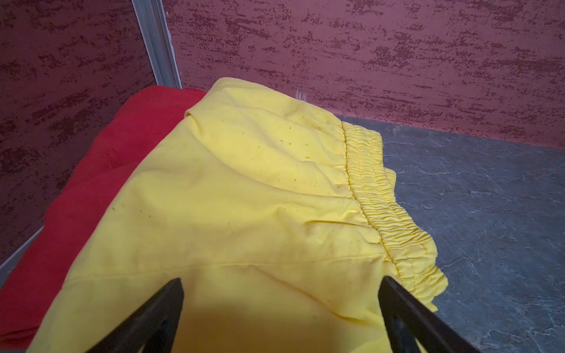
**Question:** How far is the yellow fabric at (256, 209) beyond where the jaws currently end, along the gripper axis (centimetres)? No need to be exact. Return JSON.
**Answer:** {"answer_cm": 7}

**Question:** Relative to the TCP, is the yellow fabric at (256, 209) off to the right? Return JSON.
**Answer:** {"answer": false}

